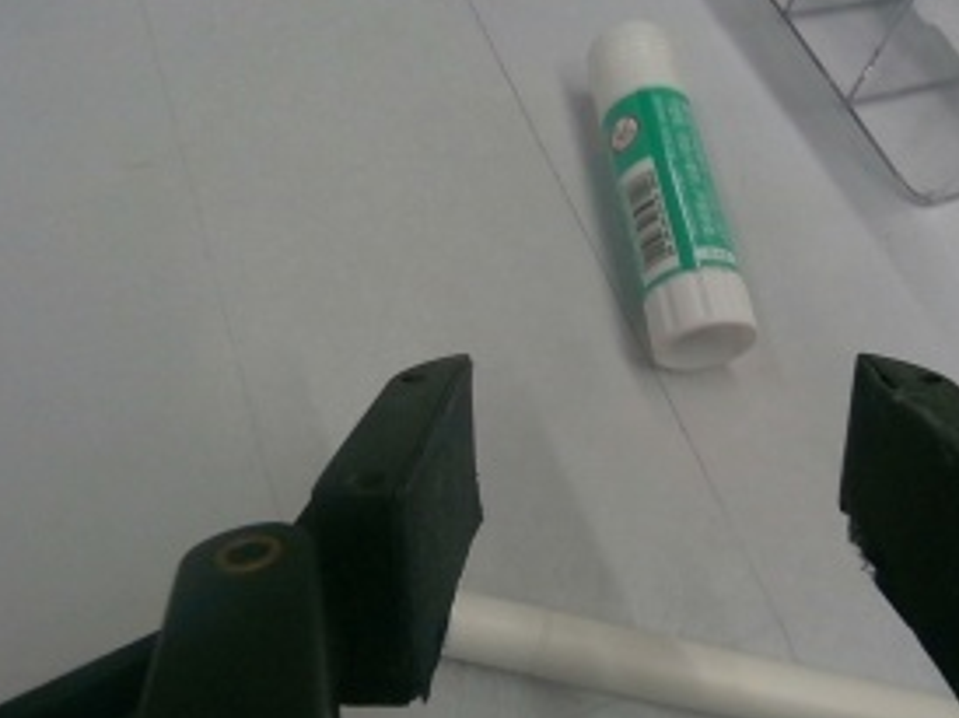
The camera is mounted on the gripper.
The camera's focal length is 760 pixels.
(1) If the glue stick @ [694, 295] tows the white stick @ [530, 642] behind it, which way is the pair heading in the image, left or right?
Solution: right
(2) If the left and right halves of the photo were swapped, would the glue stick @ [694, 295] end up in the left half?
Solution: yes
